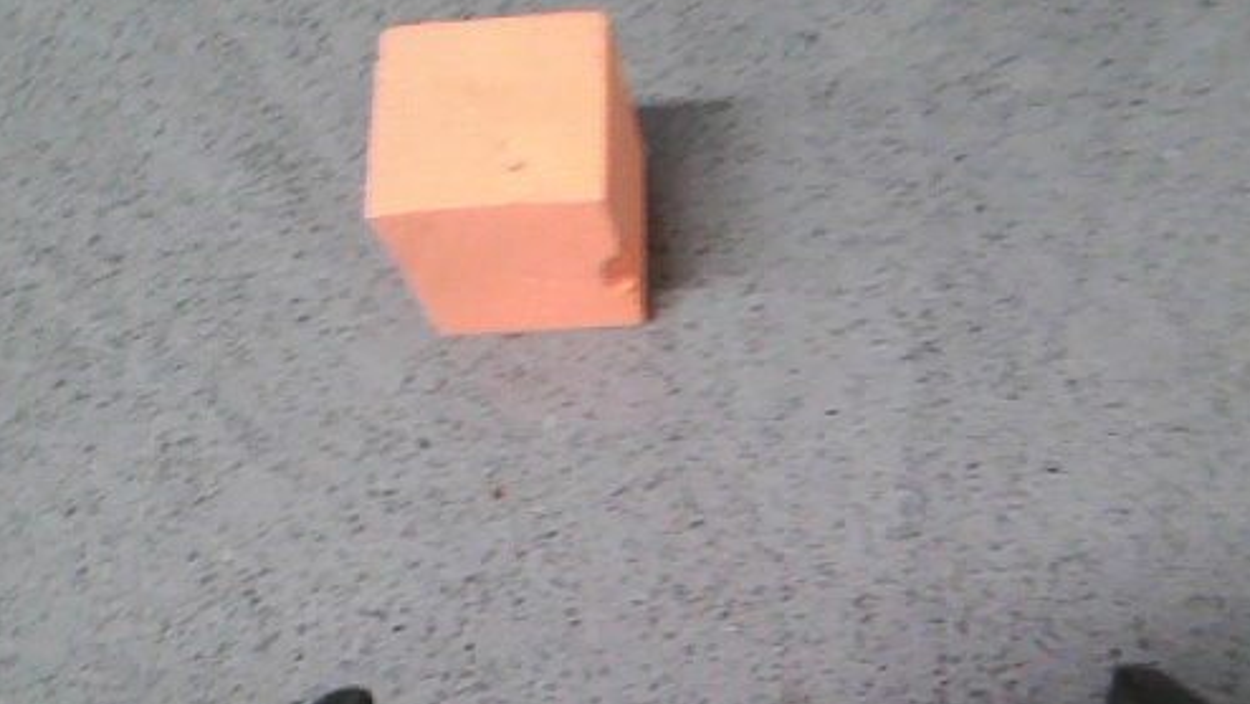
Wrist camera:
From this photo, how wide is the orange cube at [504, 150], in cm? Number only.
7.6
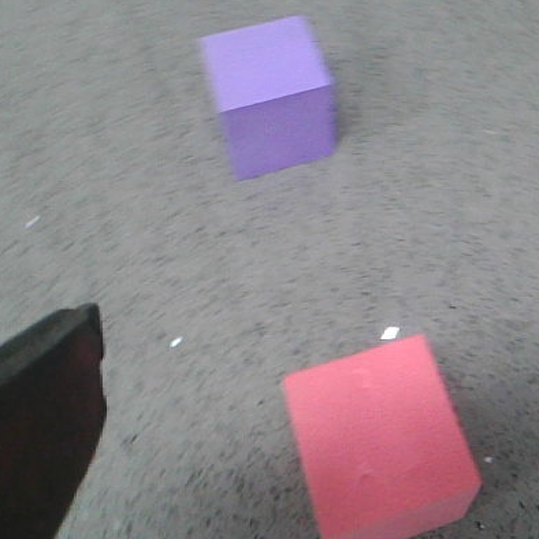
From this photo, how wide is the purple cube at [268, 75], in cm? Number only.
6.2
